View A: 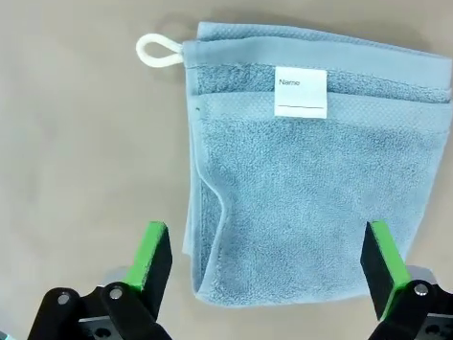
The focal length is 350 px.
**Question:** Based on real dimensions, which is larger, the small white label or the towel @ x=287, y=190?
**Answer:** towel

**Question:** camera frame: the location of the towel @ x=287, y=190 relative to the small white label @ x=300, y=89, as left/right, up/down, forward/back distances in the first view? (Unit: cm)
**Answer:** 0.6 left, 6.2 down, 1.9 forward

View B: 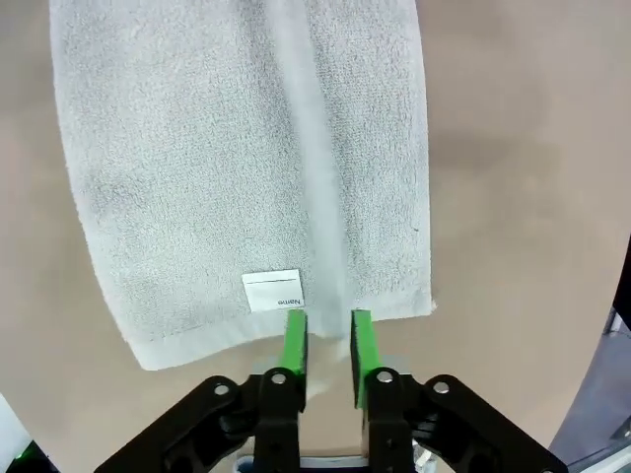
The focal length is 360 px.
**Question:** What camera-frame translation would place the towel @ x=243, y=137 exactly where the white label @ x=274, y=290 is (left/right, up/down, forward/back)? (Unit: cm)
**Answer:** 1.2 right, 7.9 down, 3.1 forward

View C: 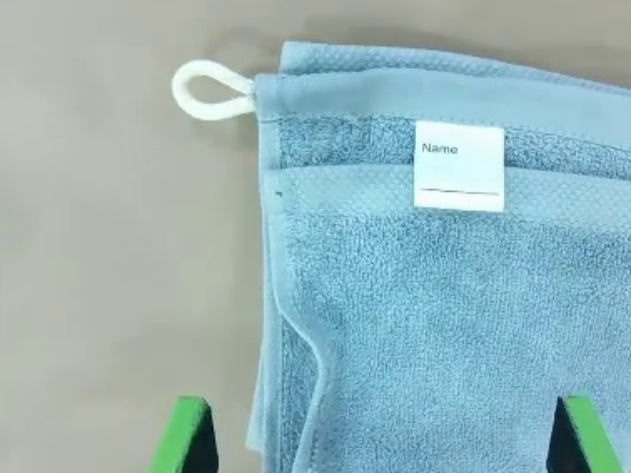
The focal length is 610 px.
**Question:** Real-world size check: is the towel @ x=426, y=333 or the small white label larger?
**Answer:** towel

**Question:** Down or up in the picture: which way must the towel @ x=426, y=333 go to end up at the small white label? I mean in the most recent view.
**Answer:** up

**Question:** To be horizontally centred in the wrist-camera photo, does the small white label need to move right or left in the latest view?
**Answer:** left

